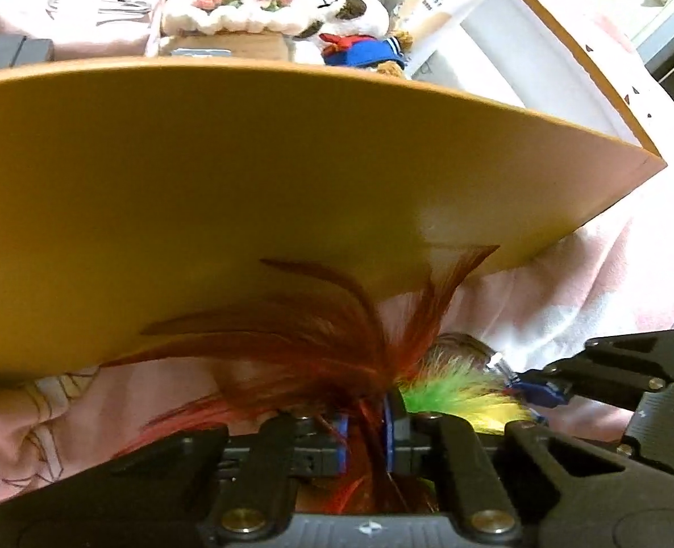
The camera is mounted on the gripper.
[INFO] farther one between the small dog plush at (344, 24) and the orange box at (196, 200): small dog plush
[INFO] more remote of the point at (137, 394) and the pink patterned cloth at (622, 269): pink patterned cloth at (622, 269)
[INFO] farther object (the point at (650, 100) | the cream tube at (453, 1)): point at (650, 100)
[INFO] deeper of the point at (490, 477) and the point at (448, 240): point at (448, 240)
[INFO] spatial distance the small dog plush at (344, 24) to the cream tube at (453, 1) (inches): 2.7
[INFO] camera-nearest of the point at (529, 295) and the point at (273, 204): point at (273, 204)
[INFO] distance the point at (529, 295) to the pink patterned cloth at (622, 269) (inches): 2.5
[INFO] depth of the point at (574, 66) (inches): 7.8
